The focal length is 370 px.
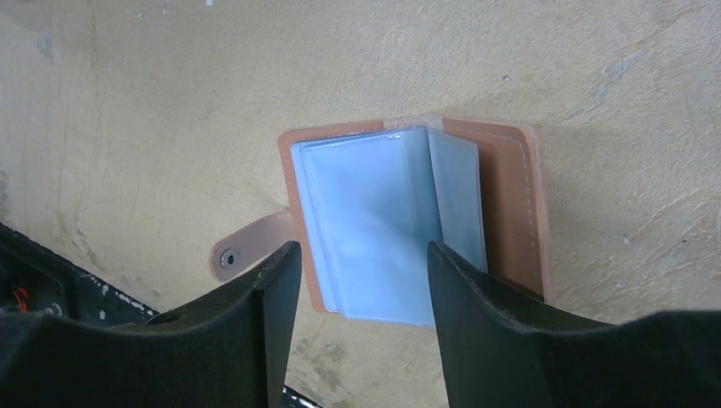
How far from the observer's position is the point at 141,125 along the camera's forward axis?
235 millimetres

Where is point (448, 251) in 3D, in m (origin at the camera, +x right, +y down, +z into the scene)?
(0.028, 0.014, 0.129)

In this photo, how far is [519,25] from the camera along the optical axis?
5.40 inches

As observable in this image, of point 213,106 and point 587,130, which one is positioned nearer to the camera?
point 587,130

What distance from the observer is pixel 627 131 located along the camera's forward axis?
0.134 meters

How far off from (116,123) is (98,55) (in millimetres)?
42

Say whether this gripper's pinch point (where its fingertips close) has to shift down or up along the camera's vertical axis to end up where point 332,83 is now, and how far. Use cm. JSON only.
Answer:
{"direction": "up", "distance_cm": 7.5}

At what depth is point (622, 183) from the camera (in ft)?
0.457

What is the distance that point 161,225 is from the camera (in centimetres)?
25.8

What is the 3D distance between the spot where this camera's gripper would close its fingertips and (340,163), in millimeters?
44

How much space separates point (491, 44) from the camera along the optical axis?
143 mm

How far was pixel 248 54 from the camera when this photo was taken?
0.614ft

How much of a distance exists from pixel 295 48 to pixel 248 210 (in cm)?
9.6

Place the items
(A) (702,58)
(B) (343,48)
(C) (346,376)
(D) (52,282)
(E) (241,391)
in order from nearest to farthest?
(E) (241,391) < (A) (702,58) < (B) (343,48) < (C) (346,376) < (D) (52,282)

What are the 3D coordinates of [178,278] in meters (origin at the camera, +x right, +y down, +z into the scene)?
(-0.138, 0.050, 0.269)

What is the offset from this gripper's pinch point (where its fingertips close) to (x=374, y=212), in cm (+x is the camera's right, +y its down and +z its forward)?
(0.5, -1.4, 2.3)

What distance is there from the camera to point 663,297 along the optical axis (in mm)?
145

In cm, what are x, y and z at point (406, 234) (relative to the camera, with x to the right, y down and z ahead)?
(1.8, 1.1, 16.9)

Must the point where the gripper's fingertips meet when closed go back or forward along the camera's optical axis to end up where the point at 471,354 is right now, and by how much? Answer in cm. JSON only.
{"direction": "back", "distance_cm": 6.2}

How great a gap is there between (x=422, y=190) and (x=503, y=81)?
5.4 cm

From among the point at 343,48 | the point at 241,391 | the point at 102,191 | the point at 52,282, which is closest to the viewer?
the point at 241,391

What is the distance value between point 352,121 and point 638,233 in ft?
0.421

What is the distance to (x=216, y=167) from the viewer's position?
22.0 centimetres

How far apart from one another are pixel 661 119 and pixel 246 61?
183 millimetres

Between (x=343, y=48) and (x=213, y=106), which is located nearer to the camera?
(x=343, y=48)

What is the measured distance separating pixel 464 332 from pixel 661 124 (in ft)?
0.350

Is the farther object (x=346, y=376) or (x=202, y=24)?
(x=346, y=376)
